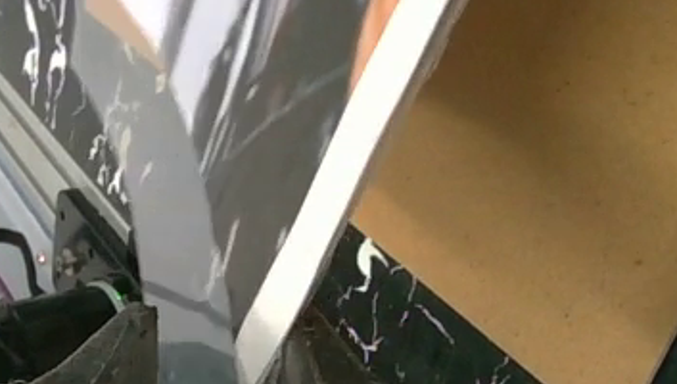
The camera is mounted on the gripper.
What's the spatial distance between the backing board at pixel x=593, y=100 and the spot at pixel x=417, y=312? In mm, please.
86 millimetres.

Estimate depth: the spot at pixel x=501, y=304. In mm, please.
217 millimetres.

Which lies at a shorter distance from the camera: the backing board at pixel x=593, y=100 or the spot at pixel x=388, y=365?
The backing board at pixel x=593, y=100.

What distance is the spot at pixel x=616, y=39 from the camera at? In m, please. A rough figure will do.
0.18 metres.

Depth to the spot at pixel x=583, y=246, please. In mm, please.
196 millimetres.

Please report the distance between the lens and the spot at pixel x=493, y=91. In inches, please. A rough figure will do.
8 inches.

